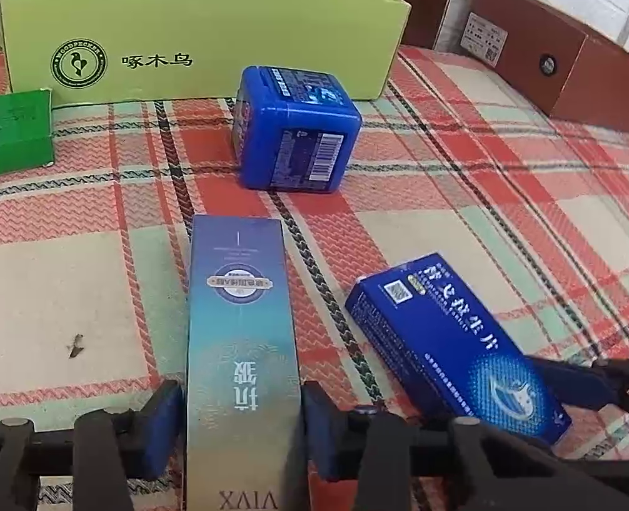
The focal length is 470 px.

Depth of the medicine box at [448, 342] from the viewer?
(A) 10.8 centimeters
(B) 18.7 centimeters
(B) 18.7 centimeters
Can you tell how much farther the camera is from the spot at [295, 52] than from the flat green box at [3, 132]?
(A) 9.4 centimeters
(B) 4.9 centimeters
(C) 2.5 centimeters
(A) 9.4 centimeters
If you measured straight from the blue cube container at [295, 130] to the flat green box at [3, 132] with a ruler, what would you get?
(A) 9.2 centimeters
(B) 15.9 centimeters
(B) 15.9 centimeters
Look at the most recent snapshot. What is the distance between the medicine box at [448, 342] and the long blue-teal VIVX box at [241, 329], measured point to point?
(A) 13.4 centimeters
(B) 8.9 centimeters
(B) 8.9 centimeters
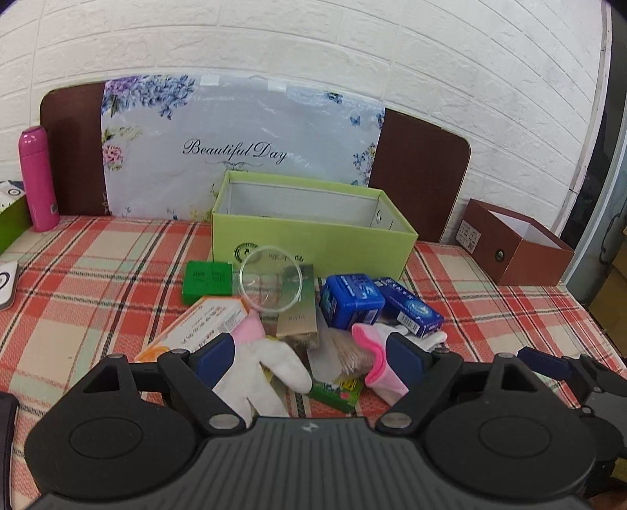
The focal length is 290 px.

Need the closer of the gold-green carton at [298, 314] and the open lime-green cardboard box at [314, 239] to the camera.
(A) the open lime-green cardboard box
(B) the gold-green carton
(B) the gold-green carton
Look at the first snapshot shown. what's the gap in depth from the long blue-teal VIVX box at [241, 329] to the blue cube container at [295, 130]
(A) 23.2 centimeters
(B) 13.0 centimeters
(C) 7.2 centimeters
(C) 7.2 centimeters
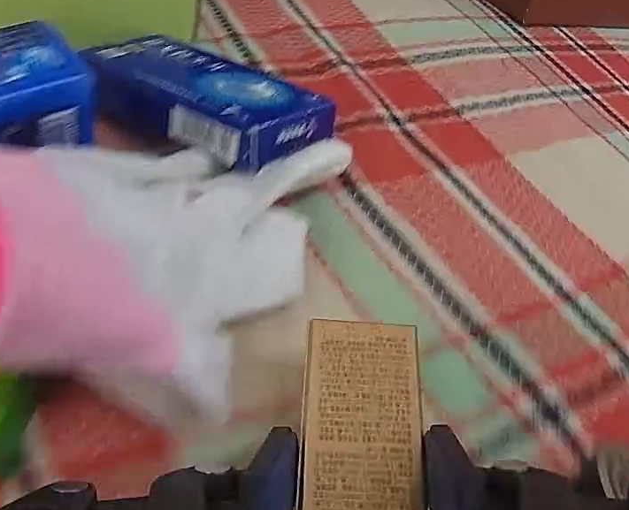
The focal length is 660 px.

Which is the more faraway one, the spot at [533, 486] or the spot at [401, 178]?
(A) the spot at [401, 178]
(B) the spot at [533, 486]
(A) the spot at [401, 178]
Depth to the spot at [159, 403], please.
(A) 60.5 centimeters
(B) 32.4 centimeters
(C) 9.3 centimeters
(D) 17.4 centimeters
(D) 17.4 centimeters
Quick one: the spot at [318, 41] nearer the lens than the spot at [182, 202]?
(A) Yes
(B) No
(B) No
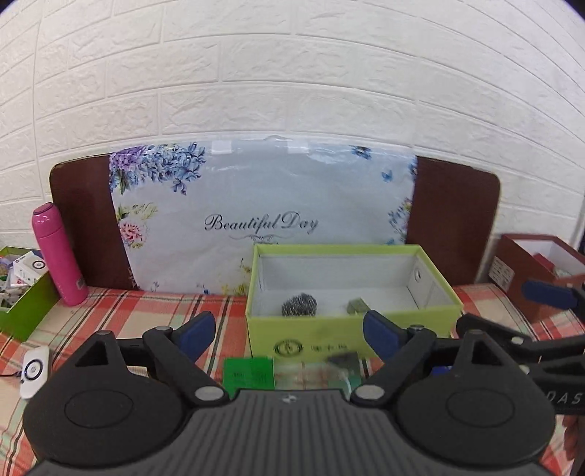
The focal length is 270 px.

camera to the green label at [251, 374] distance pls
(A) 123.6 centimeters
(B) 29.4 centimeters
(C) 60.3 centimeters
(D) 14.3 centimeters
(B) 29.4 centimeters
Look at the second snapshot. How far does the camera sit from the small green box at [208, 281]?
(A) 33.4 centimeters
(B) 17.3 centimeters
(A) 33.4 centimeters
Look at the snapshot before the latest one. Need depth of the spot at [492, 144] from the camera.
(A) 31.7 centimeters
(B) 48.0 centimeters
(A) 31.7 centimeters
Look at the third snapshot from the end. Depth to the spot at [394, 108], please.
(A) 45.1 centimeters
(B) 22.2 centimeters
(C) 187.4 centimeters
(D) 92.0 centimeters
(A) 45.1 centimeters
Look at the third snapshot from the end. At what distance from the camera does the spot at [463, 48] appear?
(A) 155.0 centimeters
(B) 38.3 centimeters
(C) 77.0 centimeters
(B) 38.3 centimeters
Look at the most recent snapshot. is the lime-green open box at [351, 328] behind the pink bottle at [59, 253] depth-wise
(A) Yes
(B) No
(B) No
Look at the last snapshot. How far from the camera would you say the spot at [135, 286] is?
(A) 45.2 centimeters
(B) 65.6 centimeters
(A) 45.2 centimeters
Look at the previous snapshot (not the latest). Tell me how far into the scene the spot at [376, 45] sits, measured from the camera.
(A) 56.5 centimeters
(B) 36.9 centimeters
(B) 36.9 centimeters
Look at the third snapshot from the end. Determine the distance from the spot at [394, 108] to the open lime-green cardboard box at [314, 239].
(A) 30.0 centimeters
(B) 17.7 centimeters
(A) 30.0 centimeters
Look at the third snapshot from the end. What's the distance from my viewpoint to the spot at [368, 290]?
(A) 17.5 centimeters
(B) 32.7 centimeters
(B) 32.7 centimeters
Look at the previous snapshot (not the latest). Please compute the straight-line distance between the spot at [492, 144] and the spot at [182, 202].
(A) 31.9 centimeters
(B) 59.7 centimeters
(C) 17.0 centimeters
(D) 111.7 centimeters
(C) 17.0 centimeters
